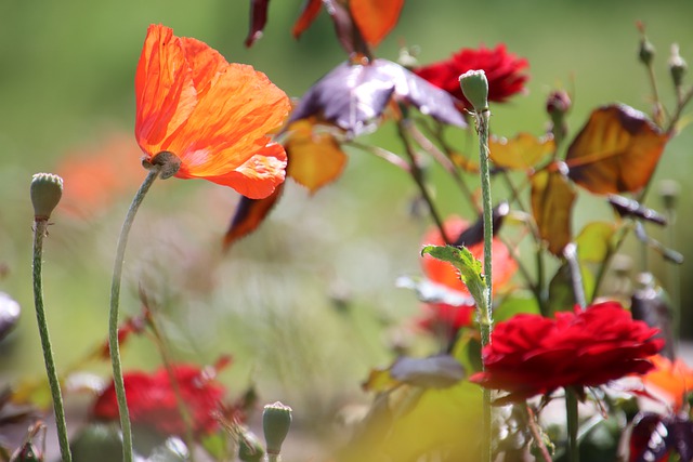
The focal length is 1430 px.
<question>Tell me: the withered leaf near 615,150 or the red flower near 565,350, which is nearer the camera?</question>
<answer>the red flower</answer>
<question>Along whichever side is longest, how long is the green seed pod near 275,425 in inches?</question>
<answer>0.6 inches</answer>
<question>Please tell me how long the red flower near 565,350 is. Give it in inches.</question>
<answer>2.5 inches</answer>
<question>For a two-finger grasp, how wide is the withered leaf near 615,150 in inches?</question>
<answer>1.4 inches</answer>
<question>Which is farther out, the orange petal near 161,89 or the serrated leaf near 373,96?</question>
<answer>the serrated leaf</answer>
